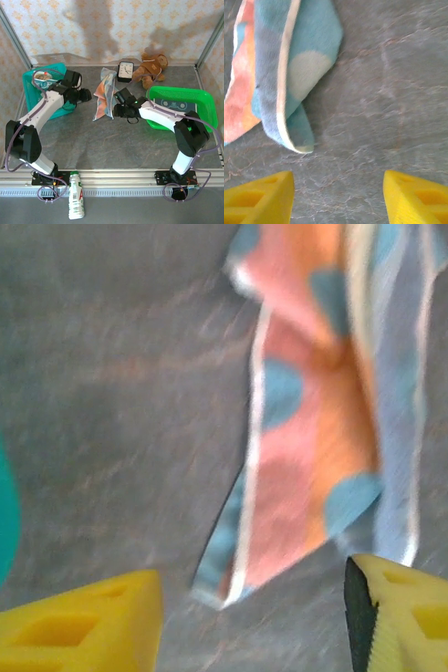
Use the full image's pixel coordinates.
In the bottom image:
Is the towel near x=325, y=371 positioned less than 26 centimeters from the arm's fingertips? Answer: yes
